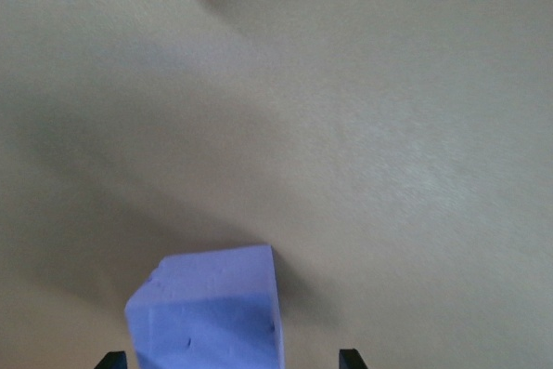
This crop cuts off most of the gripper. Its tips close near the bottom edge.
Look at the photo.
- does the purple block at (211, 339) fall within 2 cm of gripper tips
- No.
